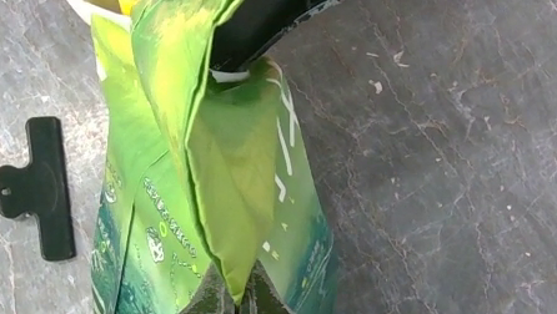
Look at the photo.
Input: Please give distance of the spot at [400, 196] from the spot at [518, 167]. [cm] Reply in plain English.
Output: It's about 8.1 centimeters.
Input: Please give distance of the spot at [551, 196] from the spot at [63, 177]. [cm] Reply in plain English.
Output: It's about 33.0 centimeters.
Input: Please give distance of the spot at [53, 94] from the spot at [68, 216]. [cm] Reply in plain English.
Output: It's about 8.9 centimeters.
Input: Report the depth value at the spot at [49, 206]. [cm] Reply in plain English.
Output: Somewhere near 36.0 centimeters.
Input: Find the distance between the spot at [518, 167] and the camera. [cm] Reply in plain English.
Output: Estimated at 36.8 centimeters.
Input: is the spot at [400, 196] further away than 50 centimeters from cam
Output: no
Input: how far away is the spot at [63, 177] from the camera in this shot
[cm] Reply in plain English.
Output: Roughly 36.6 centimeters.
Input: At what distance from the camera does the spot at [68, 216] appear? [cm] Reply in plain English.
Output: 36.2 centimeters from the camera.
